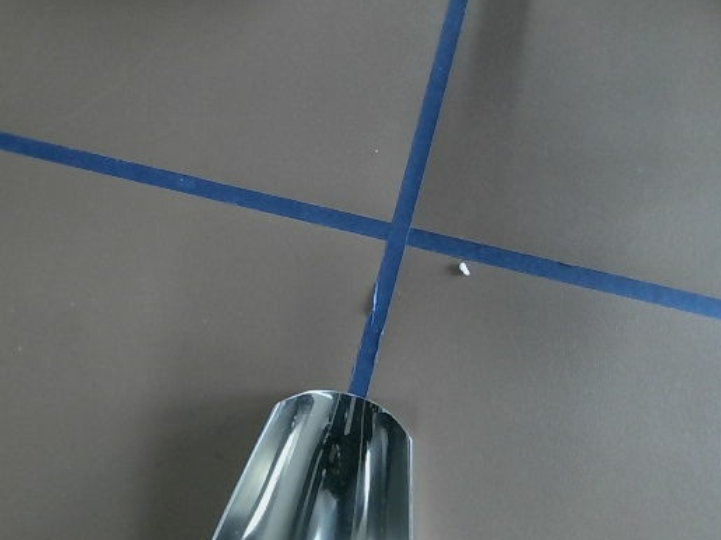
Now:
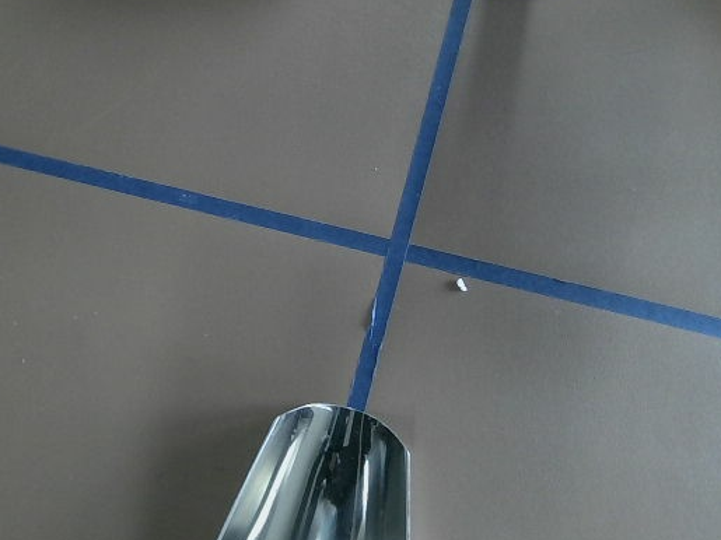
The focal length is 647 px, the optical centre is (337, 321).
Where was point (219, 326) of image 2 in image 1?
[217, 312]
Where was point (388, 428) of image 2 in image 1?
[390, 415]
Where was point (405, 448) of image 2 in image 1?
[407, 435]
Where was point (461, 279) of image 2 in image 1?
[463, 262]
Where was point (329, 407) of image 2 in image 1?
[330, 394]
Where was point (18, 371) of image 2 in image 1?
[15, 359]
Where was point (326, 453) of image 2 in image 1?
[327, 442]
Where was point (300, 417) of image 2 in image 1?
[300, 404]
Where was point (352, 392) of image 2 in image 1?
[353, 378]
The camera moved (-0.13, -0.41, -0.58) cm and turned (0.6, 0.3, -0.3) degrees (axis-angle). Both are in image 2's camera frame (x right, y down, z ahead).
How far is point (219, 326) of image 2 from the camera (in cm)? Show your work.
Same point in image 1: (217, 312)
Lens distortion: small
Without the rotation = (217, 312) rotated by (-0.6, -0.3, 0.3) degrees = (214, 318)
Disparity in y = 318 − 326 = -8 px, too small to triangulate
Depth by eye ≈ 35.4 cm
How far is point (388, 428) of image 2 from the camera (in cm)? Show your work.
Same point in image 1: (390, 415)
Lens distortion: small
Without the rotation = (390, 415) rotated by (-0.6, -0.3, 0.3) degrees = (386, 422)
Disparity in y = 422 − 428 = -6 px, too small to triangulate
Depth by eye ≈ 33.6 cm
